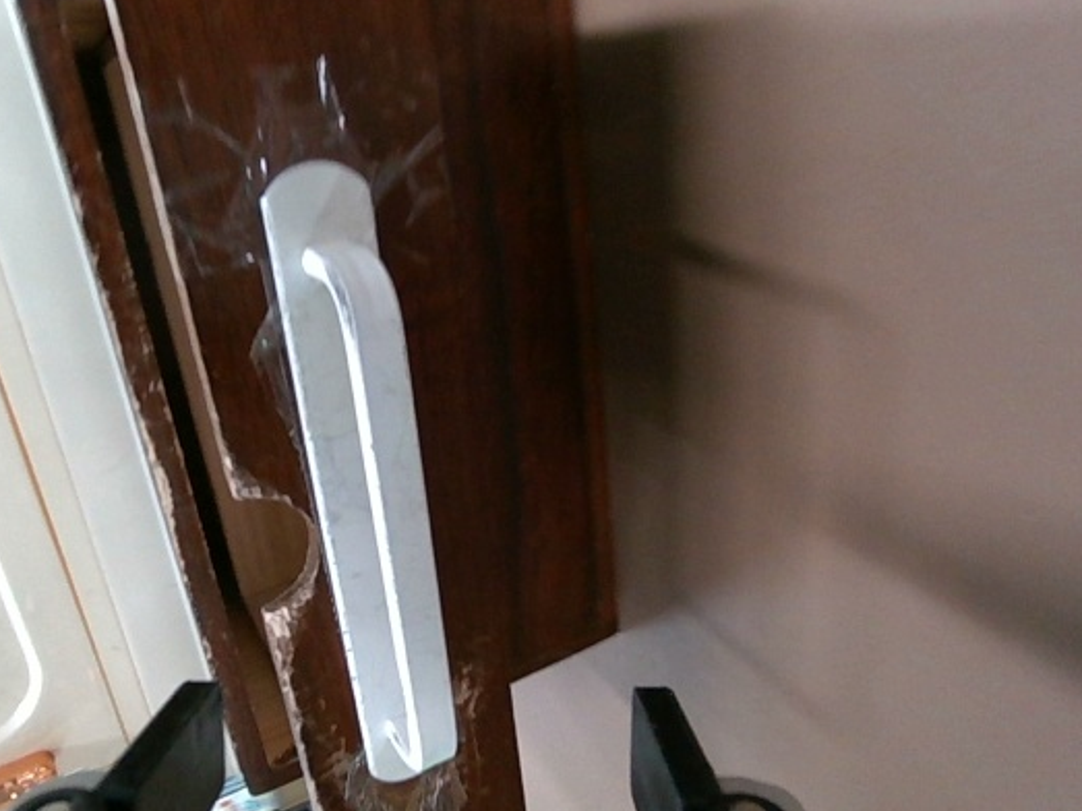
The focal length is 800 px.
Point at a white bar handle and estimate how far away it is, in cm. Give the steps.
Pixel: (358, 512)
Edge pixels: (314, 162), (419, 774)
Apparent span = √((419 − 314)² + (774 − 162)²) = 621 px
Actual span ≈ 18.5 cm
Distance from the camera = focal length × actual span / apparent span = 800 × 18.5 / 621 = 23.8 cm
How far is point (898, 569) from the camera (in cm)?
26.4
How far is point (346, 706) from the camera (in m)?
0.27
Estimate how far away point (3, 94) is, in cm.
26.7
